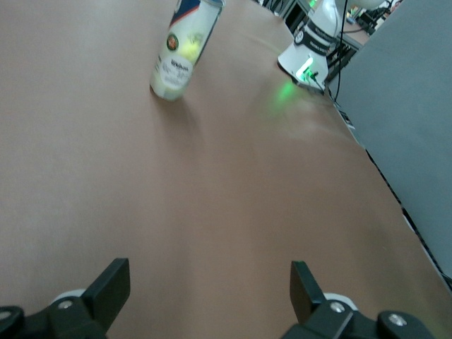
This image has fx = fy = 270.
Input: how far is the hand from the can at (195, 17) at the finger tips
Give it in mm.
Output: roughly 432 mm
